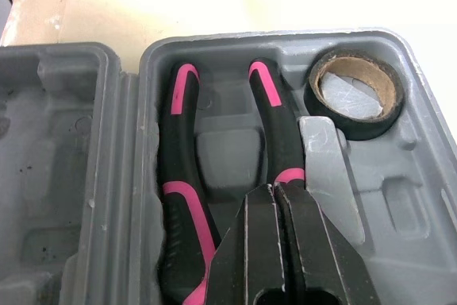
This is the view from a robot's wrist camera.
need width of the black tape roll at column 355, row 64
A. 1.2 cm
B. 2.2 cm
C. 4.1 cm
C
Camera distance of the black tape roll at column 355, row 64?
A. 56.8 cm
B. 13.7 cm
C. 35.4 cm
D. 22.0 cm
B
